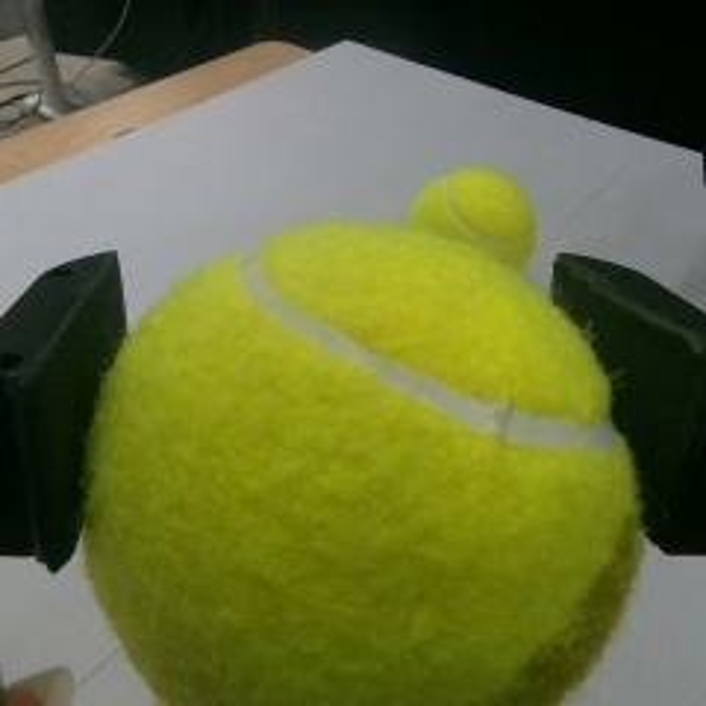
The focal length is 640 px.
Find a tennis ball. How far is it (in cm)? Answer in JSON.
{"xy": [360, 536], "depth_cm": 5.0}
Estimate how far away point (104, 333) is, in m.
0.099
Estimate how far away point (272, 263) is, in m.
0.062
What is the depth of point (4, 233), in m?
0.386
